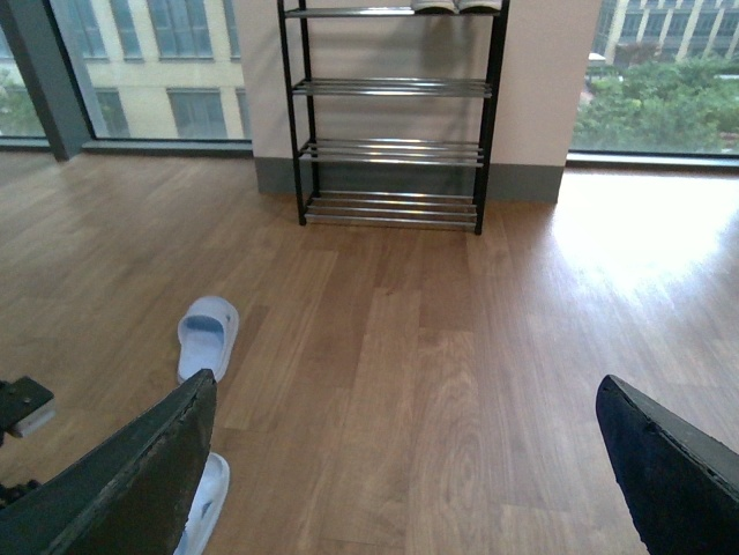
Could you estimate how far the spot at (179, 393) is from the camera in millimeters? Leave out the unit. 88
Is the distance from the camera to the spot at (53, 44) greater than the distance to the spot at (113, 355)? yes
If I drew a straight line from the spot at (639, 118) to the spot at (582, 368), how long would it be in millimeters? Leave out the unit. 1232
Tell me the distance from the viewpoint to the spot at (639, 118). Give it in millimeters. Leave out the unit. 1607
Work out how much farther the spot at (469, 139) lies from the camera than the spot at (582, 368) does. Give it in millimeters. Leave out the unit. 530
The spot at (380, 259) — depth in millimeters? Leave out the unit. 1120
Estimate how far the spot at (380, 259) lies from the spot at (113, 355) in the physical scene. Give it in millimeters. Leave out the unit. 601
